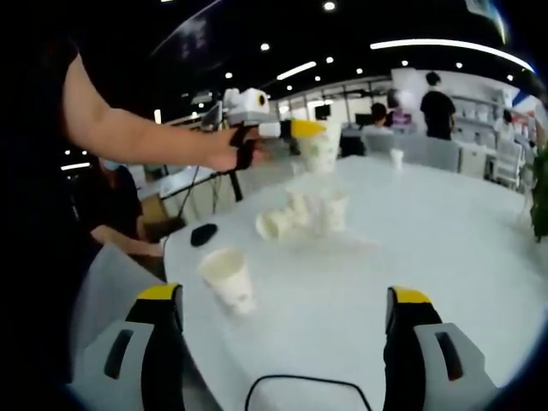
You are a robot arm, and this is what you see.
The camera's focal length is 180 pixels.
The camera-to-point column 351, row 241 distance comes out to 37.3 cm.
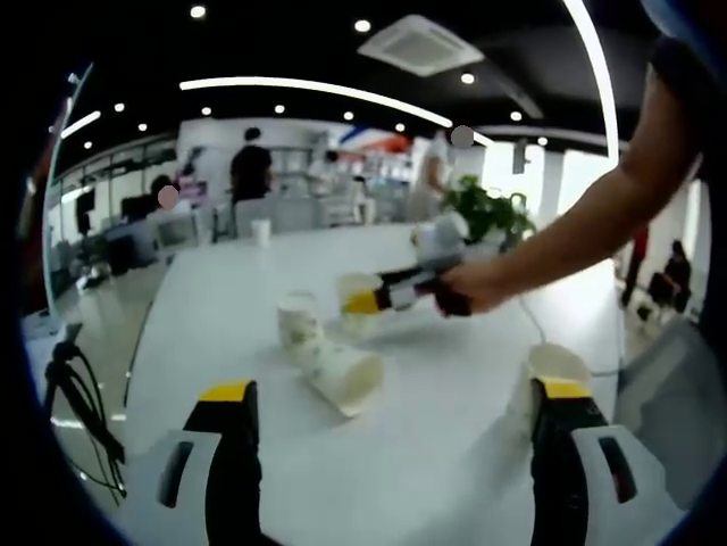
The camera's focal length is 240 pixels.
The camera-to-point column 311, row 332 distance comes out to 28.7 cm.
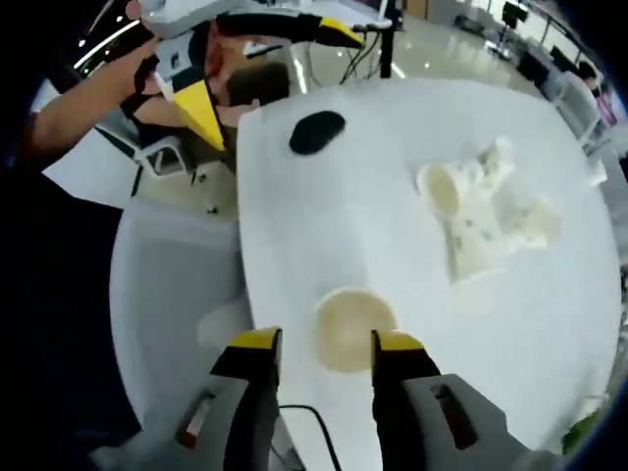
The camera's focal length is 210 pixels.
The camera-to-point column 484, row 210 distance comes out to 24.6 cm.
